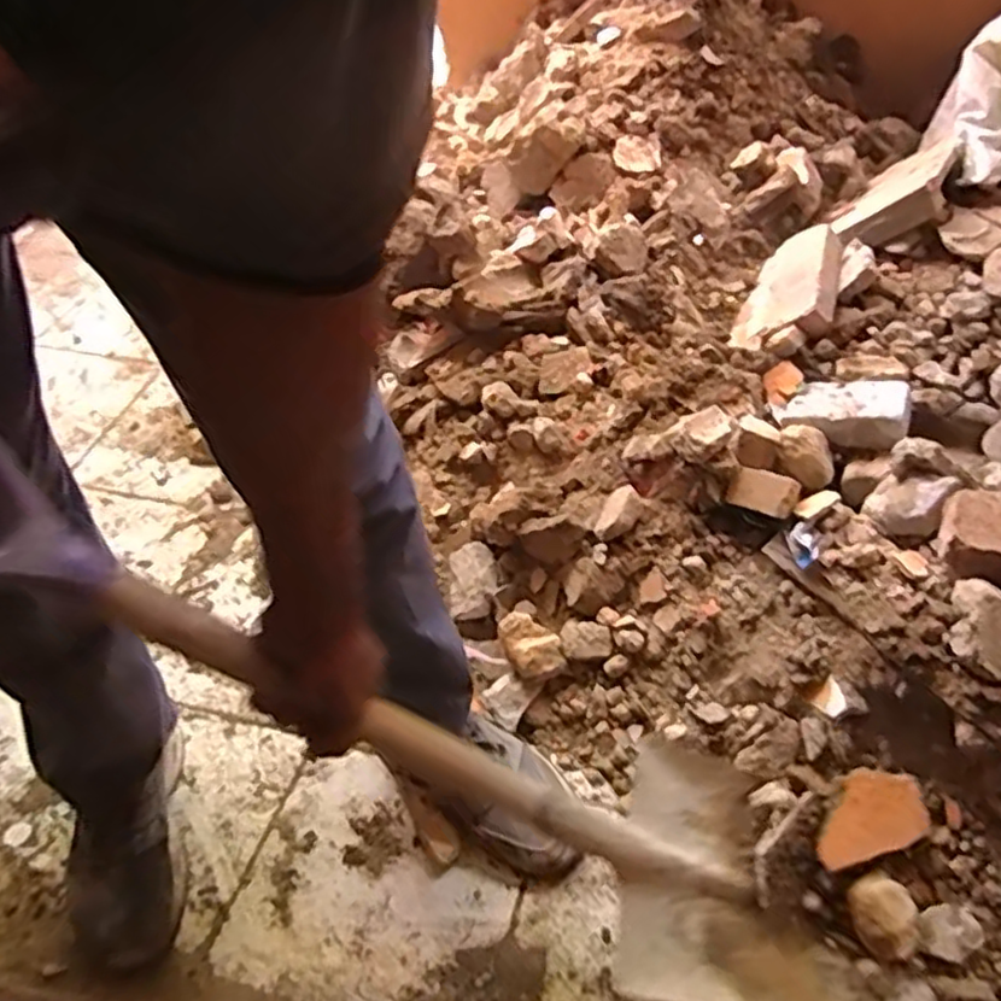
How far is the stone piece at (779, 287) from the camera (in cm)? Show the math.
Edge pixels: (822, 223), (757, 350)
True span: about 19.5 cm
Span in pixels = sqrt((822 - 757)^2 + (350 - 223)^2) = 143 px
Focal length: about 810 px
Distance from the camera = focal length * true span / span in pixels = 810 * 19.5 / 143 = 110.5 cm
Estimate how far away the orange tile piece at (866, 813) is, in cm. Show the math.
Edge pixels: (822, 825), (930, 825)
True span: about 10.6 cm
Span in pixels = 930 - 822 = 108 px
Distance from the camera = focal length * true span / span in pixels = 810 * 10.6 / 108 = 79.5 cm
